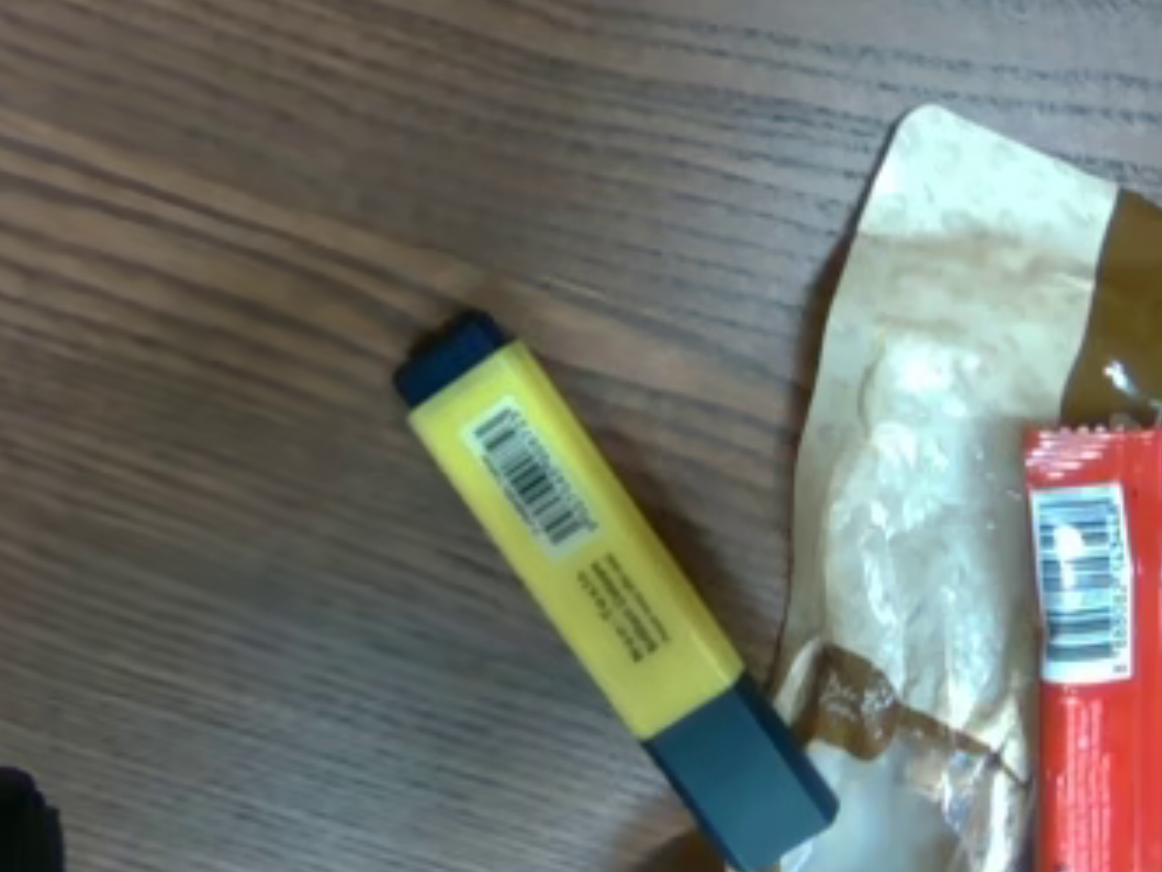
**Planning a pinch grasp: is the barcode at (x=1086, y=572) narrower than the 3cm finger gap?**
yes

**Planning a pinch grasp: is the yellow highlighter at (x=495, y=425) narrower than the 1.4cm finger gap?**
no

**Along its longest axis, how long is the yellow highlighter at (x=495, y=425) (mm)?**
117mm

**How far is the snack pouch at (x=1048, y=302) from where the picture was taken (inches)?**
8.1in

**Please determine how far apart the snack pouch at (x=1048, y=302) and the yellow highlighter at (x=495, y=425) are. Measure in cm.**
10.3cm

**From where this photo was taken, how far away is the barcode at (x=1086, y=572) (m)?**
0.187m

